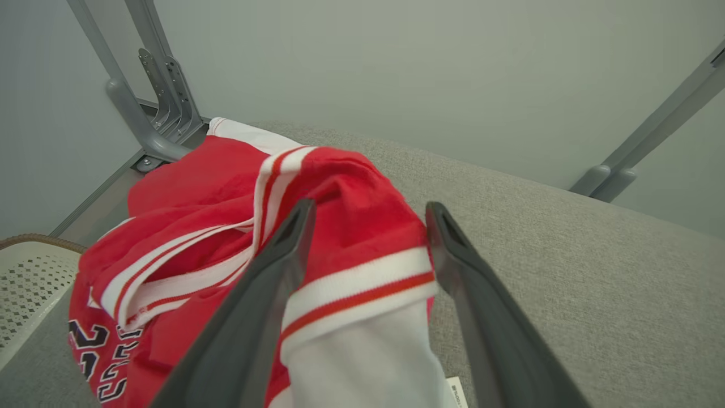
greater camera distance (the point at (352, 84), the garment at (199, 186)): point at (352, 84)
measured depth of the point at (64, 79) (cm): 40
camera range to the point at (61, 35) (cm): 38
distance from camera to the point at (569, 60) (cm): 40
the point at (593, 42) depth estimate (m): 0.37
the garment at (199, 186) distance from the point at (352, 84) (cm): 34
